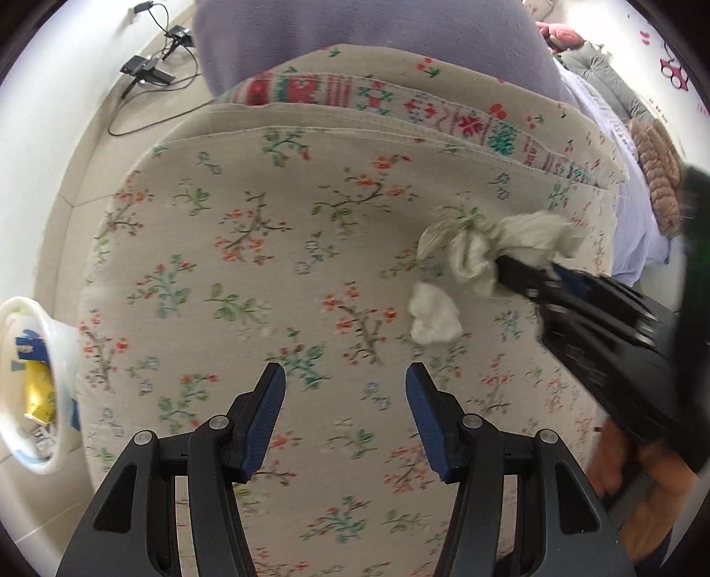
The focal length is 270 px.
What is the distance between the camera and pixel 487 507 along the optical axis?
0.136ft

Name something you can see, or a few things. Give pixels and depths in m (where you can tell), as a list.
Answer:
- white trash bin (61, 346)
- purple cover (355, 26)
- smaller white wad (432, 318): 0.212 m
- floral blanket (266, 244): 0.194 m

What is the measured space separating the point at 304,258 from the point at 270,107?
0.111 meters

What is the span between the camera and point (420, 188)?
0.525 ft

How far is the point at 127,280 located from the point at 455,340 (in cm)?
27.1

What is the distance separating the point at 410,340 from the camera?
20.7 cm

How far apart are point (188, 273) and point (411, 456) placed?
220 millimetres

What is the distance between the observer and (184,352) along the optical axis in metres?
0.162

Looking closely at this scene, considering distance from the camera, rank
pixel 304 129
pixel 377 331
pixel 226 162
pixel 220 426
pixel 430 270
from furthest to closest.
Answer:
pixel 430 270
pixel 377 331
pixel 226 162
pixel 304 129
pixel 220 426

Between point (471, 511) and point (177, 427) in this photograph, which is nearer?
point (471, 511)

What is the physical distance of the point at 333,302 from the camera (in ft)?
0.650

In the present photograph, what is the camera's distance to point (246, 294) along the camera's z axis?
0.183 m

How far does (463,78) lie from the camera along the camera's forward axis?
0.102 m

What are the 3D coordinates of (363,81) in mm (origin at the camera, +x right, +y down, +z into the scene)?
(9, -119, 114)

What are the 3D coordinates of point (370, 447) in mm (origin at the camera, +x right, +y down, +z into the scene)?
(17, 110, 181)

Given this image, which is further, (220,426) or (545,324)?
(545,324)

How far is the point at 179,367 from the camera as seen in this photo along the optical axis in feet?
0.519

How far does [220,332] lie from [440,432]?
154 mm
